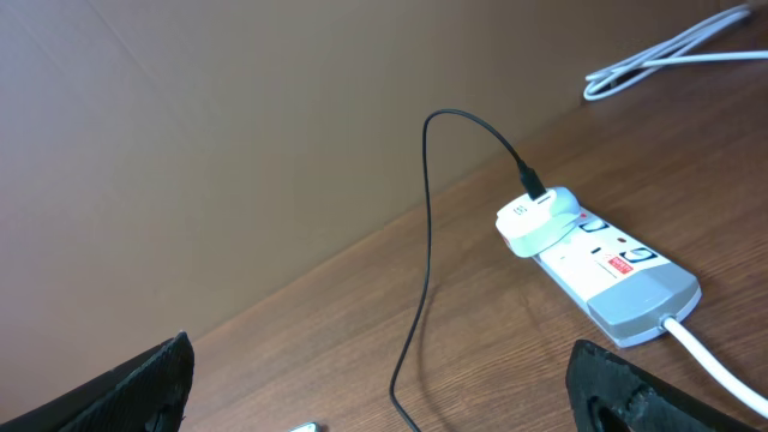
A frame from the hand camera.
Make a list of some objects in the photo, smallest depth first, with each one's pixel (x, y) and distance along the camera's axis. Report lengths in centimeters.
- coiled white cable: [748, 396], 19.1 cm
- white power strip: [633, 293], 25.4 cm
- small white object: [529, 227], 32.8 cm
- coiled white cable: [600, 84], 55.0 cm

